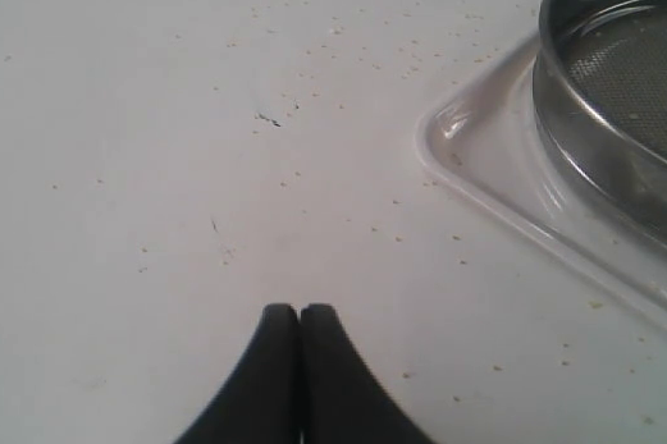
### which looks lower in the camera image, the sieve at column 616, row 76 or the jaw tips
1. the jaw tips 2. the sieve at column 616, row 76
1

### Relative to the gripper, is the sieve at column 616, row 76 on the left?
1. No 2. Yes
1

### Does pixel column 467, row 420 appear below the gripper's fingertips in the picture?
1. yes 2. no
1

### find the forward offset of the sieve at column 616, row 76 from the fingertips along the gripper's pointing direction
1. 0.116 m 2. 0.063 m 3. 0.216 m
3

